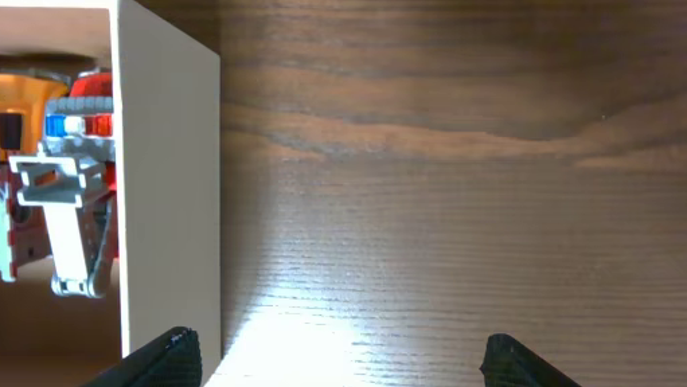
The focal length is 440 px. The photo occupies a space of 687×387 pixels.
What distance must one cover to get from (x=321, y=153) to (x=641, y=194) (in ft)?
0.59

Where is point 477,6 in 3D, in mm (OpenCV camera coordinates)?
(73, -101, 239)

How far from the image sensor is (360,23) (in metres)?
0.24

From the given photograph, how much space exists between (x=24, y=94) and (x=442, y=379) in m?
0.27

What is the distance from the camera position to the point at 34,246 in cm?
21.1

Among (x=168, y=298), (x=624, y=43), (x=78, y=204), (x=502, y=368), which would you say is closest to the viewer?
(x=502, y=368)

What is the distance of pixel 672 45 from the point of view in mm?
234

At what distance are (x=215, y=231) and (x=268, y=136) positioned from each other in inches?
2.48

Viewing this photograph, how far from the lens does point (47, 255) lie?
0.717ft

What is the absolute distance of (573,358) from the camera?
0.25 m

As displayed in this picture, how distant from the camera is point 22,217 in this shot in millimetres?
203

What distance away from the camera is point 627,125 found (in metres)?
0.24

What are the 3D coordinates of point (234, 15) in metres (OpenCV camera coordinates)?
(-0.062, -0.101, 0.248)

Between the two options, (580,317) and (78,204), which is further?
(580,317)

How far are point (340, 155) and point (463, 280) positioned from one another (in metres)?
0.10

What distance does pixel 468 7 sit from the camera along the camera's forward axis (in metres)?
0.24

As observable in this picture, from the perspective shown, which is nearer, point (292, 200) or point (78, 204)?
point (78, 204)

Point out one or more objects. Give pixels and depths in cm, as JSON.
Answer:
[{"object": "cars", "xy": [41, 179], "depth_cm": 17.4}]
